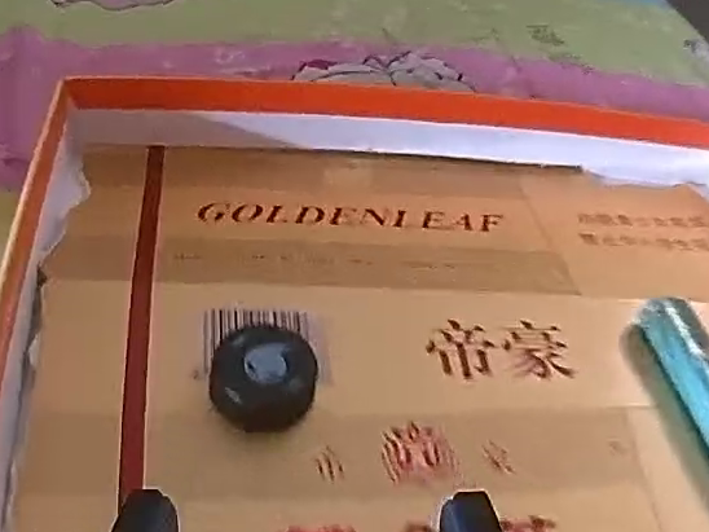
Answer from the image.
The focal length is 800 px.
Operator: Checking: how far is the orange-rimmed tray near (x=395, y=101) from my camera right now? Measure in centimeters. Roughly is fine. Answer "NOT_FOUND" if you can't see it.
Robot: 31 centimetres.
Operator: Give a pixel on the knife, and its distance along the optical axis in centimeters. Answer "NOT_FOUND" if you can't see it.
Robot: NOT_FOUND
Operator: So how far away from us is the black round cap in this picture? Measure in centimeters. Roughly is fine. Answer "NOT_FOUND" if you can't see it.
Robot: 22 centimetres.
